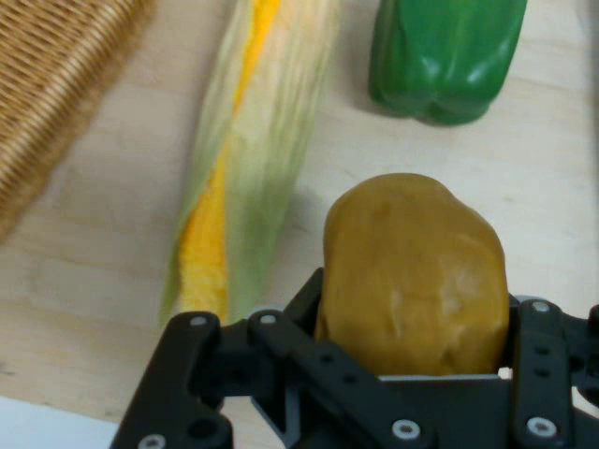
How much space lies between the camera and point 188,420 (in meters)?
0.104

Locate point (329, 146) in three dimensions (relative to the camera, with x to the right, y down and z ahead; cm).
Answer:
(1.6, -4.1, 29.9)

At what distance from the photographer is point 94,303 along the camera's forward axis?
28.1 cm

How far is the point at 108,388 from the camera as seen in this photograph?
0.274m

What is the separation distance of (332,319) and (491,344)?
0.040m

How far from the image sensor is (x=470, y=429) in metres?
0.104

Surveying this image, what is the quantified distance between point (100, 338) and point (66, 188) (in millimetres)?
78

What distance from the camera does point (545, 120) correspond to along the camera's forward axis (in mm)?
303

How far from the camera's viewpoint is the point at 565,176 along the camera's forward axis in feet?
0.976

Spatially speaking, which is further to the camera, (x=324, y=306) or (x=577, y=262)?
(x=577, y=262)

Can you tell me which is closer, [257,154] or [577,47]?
[257,154]

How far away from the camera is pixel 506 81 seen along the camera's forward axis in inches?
12.06

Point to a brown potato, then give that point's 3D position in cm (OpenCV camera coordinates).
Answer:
[413,276], at (3.0, 1.4, 14.8)

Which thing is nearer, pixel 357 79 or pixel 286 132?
pixel 286 132

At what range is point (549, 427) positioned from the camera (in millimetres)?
96

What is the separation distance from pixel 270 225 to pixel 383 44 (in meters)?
0.102

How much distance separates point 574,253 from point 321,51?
16.3 cm

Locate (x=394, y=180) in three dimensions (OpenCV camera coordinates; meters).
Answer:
(0.030, -0.014, 0.177)
